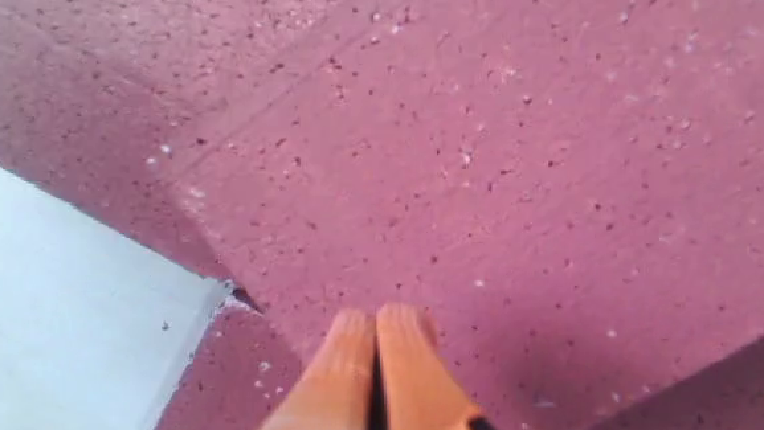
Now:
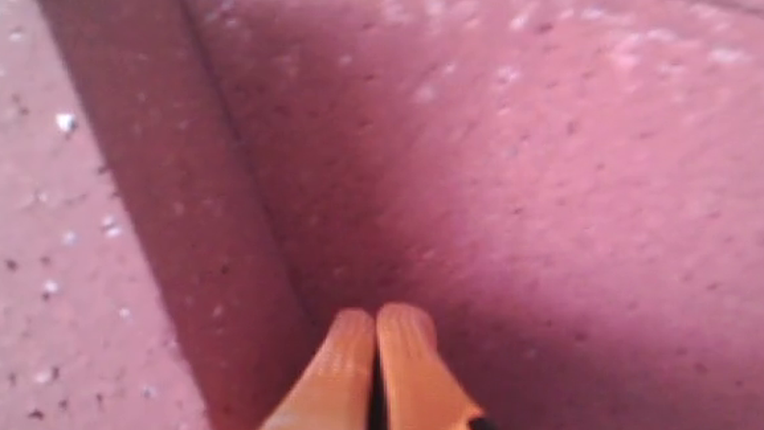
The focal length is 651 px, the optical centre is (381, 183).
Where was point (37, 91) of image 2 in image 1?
out of view
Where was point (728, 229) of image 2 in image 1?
out of view
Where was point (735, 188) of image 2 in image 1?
out of view
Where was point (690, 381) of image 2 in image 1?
out of view
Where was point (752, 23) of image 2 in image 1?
out of view
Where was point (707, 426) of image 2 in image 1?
out of view
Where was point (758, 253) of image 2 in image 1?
out of view
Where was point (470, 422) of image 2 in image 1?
on the gripper
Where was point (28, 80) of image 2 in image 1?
out of view
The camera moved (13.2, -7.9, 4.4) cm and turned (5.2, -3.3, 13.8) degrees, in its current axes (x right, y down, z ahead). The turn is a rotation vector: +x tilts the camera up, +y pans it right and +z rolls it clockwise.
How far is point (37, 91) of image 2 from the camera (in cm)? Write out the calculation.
Same point in image 1: out of view, so can't triangulate
Depth ≈ 8.9 cm
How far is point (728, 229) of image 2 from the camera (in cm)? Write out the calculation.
Same point in image 1: out of view, so can't triangulate
Depth ≈ 12.6 cm
